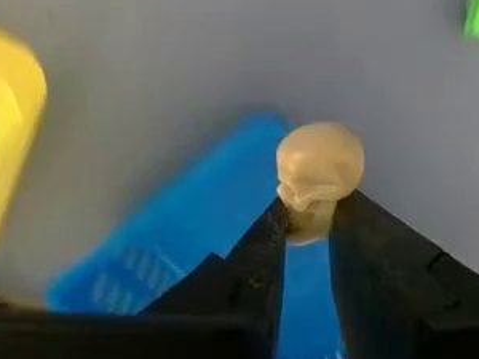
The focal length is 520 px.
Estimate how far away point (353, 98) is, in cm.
21.9
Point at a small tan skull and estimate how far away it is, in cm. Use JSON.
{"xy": [321, 157], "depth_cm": 9.7}
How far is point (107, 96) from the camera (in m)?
0.221
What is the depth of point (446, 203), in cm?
23.8
